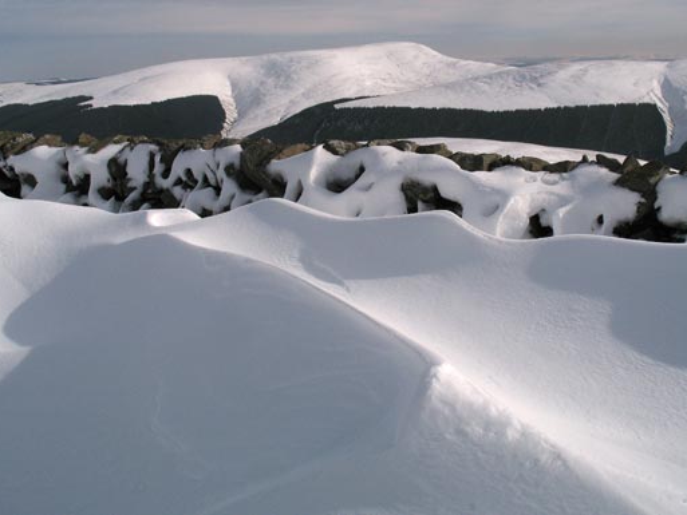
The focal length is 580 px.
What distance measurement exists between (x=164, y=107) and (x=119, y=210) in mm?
33557

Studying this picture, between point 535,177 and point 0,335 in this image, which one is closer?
point 0,335

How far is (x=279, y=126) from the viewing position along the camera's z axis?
31.2 metres

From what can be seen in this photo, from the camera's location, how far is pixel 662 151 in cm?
1676

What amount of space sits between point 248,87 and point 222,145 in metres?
49.1

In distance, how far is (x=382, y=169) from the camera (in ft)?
18.6

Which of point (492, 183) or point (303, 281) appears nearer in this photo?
point (303, 281)

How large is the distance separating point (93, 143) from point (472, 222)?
593 centimetres

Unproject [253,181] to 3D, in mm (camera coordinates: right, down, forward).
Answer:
(-1016, -866, 6674)

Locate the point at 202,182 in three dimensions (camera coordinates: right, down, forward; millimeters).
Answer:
(-1737, -928, 7296)

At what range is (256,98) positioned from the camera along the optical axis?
5050cm

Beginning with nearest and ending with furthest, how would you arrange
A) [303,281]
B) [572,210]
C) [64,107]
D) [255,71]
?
1. [303,281]
2. [572,210]
3. [64,107]
4. [255,71]

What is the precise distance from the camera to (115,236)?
4236 mm

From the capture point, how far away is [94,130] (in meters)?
33.7

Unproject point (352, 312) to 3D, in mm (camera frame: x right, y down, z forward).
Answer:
(45, 261, 2783)

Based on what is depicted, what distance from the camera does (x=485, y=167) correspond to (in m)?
5.54

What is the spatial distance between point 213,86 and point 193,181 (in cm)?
4851

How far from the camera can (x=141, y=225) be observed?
4325 mm

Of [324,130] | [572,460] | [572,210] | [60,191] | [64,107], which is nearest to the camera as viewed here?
[572,460]

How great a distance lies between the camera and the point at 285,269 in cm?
347

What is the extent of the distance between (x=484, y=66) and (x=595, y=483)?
196 ft

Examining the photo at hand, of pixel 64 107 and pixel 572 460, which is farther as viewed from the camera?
pixel 64 107

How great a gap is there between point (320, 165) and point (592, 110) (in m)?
16.5
